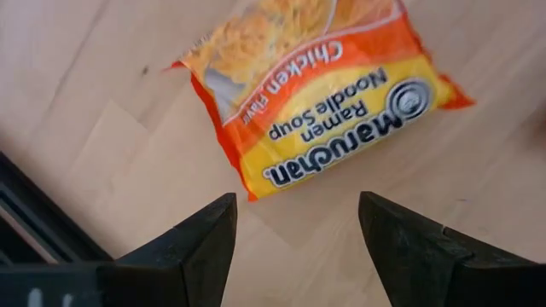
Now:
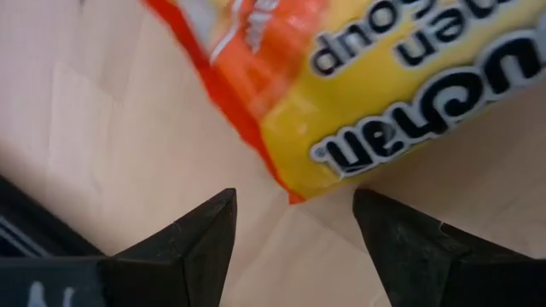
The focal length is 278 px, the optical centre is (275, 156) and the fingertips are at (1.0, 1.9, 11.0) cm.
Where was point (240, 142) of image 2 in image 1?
[226, 163]
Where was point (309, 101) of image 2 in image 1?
[265, 149]
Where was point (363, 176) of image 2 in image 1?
[285, 188]
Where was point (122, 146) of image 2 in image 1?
[143, 159]
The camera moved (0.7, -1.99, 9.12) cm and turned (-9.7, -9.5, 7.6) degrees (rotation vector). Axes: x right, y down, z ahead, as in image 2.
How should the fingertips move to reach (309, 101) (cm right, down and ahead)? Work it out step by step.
Same point in image 1: (265, 149)
Lens distortion: small
Corrected for the turn = (265, 149) rotated by (9.7, 9.5, -7.6) degrees = (307, 99)
Parallax in x = 307 - 309 = -2 px, too small to triangulate
Depth ≈ 6.6 cm
Right of the camera = (x - centre x) · depth / focal length = (309 - 275) · 6.6 / 278 = 0.8 cm
Down from the camera = (y - centre y) · depth / focal length = (101 - 156) · 6.6 / 278 = -1.3 cm
From the fingertips = (right, down, depth) - fingertips = (0.8, -1.3, 6.6) - (1.0, 1.9, 11.0) = (-0.2, -3.2, -4.4) cm
Between the fingers? no
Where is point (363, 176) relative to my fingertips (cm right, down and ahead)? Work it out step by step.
Same point in image 1: (285, 188)
Lens distortion: small
Corrected for the turn = (285, 188) rotated by (9.7, 9.5, -7.6) degrees = (333, 136)
Parallax in y = 136 - 176 = -40 px
Pixels from centre = 136 - 156 = -20 px
Depth = (focal length · move down - pixels from centre · move ahead) / parallax = (278 · (-1.99) - (-20) · 9.12) / (-40) = (-553.22 - (-182.4)) / (-40) = -370.82 / (-40) = 9.3 cm
Right of the camera = (x - centre x) · depth / focal length = (363 - 275) · 9.3 / 278 = 2.9 cm
Down from the camera = (y - centre y) · depth / focal length = (176 - 156) · 9.3 / 278 = 0.7 cm
From the fingertips = (right, down, depth) - fingertips = (2.9, 0.7, 9.3) - (1.0, 1.9, 11.0) = (1.9, -1.2, -1.7) cm
Between the fingers? maybe
